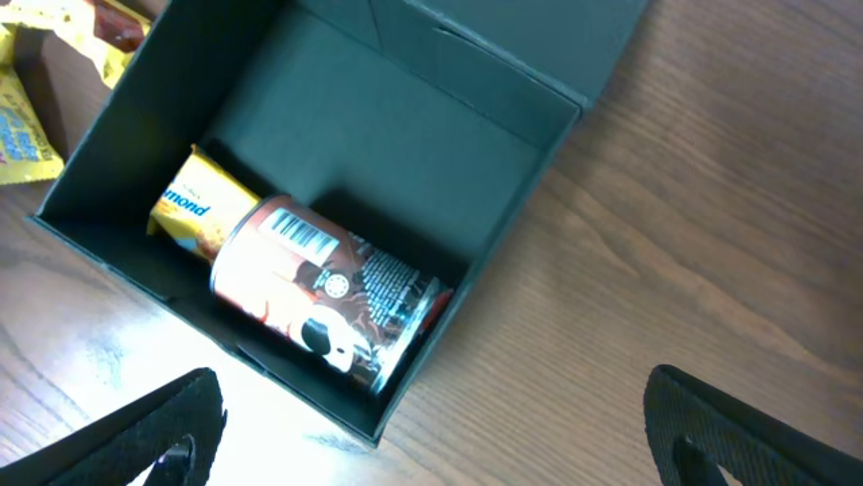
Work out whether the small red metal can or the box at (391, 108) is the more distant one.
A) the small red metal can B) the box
B
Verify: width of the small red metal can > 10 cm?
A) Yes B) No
B
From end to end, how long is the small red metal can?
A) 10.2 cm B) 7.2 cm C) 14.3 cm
A
